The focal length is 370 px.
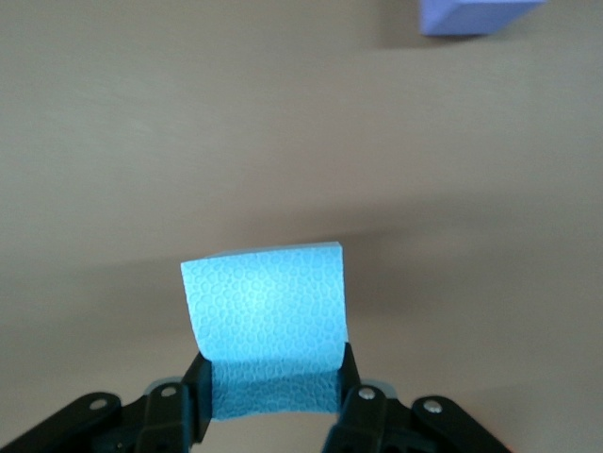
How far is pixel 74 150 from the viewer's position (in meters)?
0.29

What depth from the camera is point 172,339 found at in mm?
318

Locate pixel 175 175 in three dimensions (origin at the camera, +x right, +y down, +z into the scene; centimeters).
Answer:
(-10.4, -4.3, 29.5)

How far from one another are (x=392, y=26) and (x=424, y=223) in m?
0.16

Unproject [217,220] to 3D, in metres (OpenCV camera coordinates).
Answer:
(-0.072, -0.006, 0.304)

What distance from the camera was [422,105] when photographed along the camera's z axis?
0.990 ft

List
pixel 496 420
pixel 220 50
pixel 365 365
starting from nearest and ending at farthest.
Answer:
pixel 220 50 → pixel 365 365 → pixel 496 420

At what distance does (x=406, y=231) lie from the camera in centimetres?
31.9

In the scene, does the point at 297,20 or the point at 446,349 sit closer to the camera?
the point at 297,20

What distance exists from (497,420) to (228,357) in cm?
34.6

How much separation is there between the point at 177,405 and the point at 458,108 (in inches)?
11.81

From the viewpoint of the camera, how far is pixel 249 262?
0.433 feet

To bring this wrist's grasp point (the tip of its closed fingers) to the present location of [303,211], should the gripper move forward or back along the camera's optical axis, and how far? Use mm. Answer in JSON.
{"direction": "forward", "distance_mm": 145}

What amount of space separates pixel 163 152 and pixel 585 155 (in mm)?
364

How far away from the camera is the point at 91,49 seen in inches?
10.83

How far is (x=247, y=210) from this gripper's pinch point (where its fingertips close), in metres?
0.16

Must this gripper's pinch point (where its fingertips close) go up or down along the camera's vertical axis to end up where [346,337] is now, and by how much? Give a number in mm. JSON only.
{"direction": "up", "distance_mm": 20}

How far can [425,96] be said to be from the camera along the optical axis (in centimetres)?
30.1

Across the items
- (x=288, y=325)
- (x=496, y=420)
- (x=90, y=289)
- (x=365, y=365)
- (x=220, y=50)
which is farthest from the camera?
(x=496, y=420)

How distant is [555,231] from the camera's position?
330mm

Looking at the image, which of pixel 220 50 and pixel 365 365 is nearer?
pixel 220 50

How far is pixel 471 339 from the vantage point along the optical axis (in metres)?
0.34

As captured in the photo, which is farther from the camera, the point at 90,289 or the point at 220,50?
the point at 90,289

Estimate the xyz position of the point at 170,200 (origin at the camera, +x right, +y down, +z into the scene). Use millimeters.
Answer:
(-110, -22, 298)

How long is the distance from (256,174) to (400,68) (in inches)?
5.73

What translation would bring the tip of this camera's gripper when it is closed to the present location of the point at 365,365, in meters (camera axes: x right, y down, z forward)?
(0.068, 0.068, 0.174)

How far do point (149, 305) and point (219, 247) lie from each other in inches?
3.10
